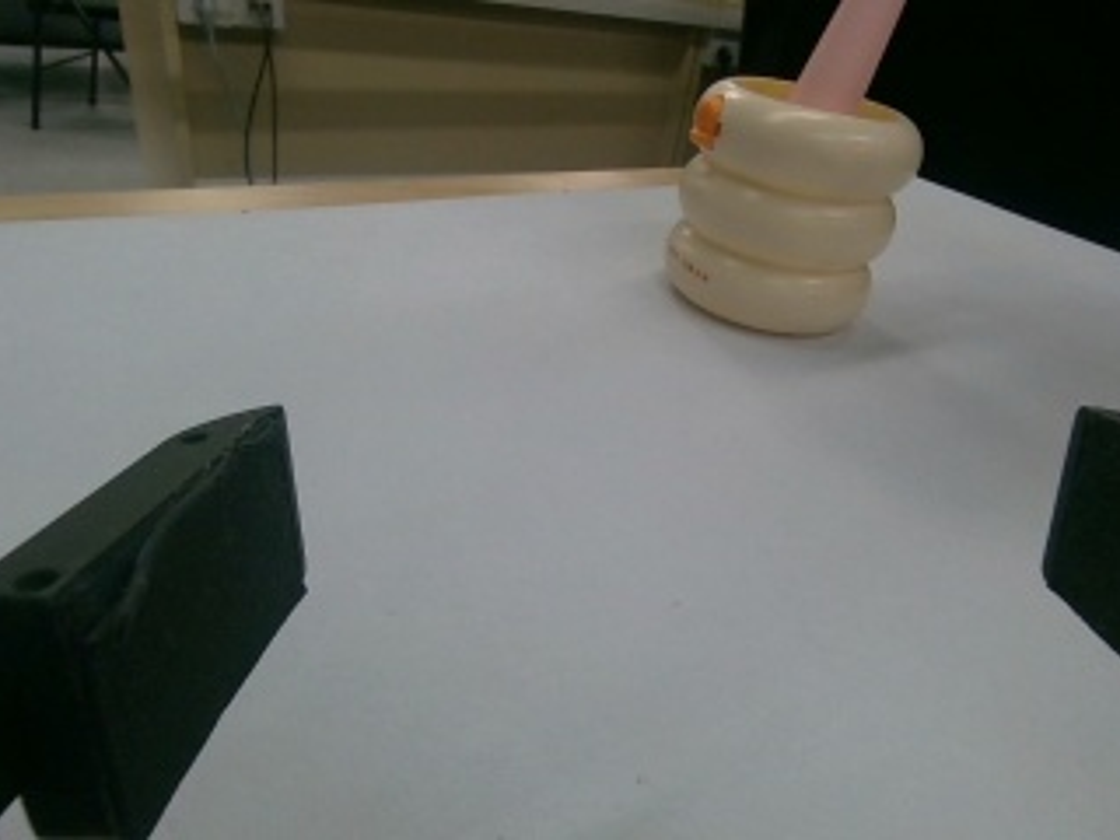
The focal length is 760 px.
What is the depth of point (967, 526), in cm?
25.7
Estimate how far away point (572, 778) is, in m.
0.160
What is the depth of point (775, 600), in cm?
21.3
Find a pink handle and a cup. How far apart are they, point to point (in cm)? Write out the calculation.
Pink handle: at (834, 78), depth ≈ 32.5 cm
Cup: at (796, 176), depth ≈ 31.6 cm
Offset across the image ≈ 4.9 cm
Depth offset = 32.5 - 31.6 = 0.9 cm
Total distance = √(offset across the image² + depth offset²) = √(4.9² + 0.9²) = 5.0 cm
